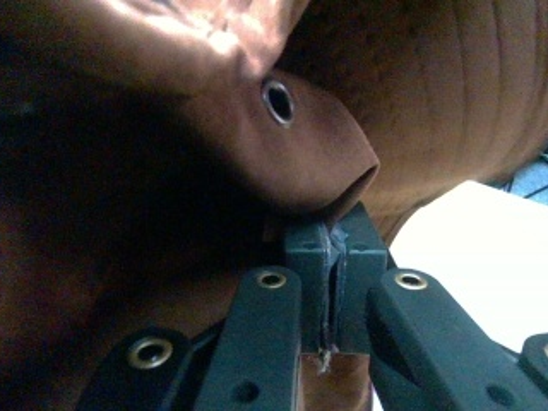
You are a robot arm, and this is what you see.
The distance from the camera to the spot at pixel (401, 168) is 157 mm.
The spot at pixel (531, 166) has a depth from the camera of 1760 mm.
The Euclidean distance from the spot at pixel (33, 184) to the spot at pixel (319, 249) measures 71 mm.
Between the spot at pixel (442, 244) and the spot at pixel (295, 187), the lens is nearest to the spot at pixel (295, 187).
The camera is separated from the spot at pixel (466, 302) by 389 mm.
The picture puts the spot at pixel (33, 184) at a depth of 91 mm.
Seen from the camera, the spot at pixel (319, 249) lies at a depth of 81 mm.
